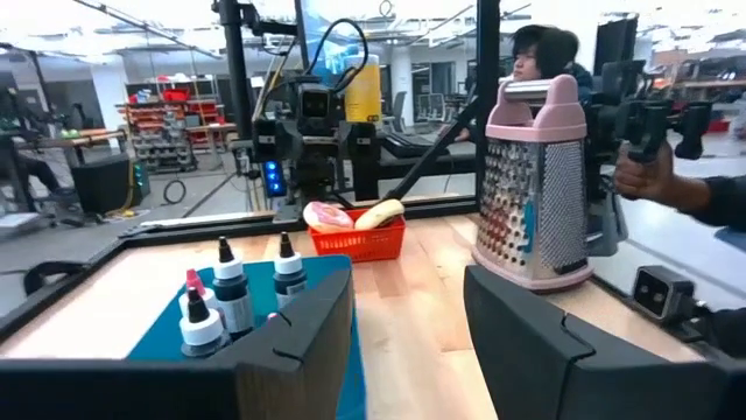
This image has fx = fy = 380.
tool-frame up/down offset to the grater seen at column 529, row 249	Down 14.1 cm.
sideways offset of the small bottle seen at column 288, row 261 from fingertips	Left 9.9 cm.
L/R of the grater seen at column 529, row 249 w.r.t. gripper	Right.
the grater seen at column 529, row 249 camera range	45.7 cm.
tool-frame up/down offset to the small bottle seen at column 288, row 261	Down 12.0 cm.
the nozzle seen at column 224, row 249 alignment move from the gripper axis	Left 16.4 cm, down 10.8 cm.
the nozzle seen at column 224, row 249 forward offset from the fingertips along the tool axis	24.7 cm.
